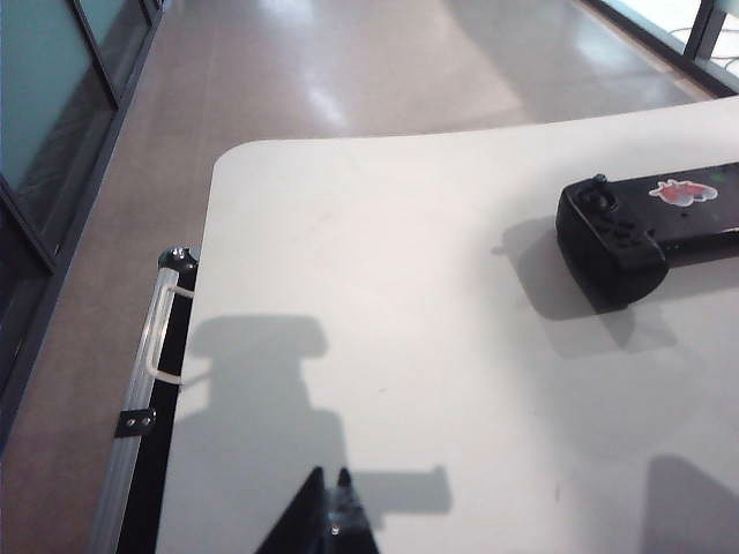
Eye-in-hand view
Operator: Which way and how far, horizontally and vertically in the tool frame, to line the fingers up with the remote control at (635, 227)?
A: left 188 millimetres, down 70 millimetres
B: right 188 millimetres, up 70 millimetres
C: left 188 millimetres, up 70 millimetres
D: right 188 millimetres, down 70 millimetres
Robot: D: right 188 millimetres, down 70 millimetres
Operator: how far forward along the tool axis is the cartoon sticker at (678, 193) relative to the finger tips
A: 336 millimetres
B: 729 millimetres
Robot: A: 336 millimetres
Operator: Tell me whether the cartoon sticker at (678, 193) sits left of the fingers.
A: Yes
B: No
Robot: B: No
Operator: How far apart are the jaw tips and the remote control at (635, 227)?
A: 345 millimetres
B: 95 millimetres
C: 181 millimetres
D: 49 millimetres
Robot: A: 345 millimetres
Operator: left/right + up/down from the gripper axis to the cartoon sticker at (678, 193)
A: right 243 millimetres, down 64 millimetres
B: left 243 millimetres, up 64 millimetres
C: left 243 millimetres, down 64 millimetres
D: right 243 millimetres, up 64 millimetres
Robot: A: right 243 millimetres, down 64 millimetres
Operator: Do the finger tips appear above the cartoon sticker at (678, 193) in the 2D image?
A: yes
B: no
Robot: B: no
